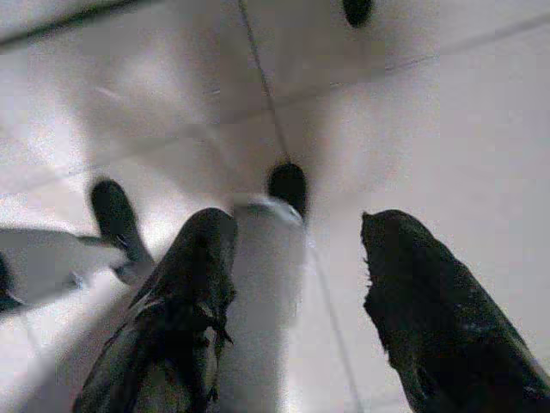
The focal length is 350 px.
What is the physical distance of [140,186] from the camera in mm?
580

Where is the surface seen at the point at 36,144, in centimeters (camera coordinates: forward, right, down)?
(58.4, -39.5, -9.6)

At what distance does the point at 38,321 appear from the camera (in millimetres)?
636

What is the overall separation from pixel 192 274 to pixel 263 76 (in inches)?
20.38

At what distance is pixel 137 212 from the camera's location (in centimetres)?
58.8

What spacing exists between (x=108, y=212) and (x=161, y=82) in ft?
0.76

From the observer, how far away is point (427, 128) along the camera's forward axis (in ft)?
1.77

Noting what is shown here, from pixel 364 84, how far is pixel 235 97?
0.657 feet

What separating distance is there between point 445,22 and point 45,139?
0.66 meters

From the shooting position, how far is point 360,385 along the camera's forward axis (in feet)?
2.07

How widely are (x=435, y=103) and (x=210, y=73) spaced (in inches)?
13.81

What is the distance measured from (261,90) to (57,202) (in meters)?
0.39

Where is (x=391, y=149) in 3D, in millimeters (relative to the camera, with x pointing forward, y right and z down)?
(549, 186, -83)

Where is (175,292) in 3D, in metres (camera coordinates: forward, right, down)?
(0.064, -0.018, 0.017)

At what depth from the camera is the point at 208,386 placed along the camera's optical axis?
0.07 metres

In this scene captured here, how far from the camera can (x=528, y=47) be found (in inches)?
20.58

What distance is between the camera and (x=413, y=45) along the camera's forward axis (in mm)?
522

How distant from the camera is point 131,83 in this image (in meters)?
0.56
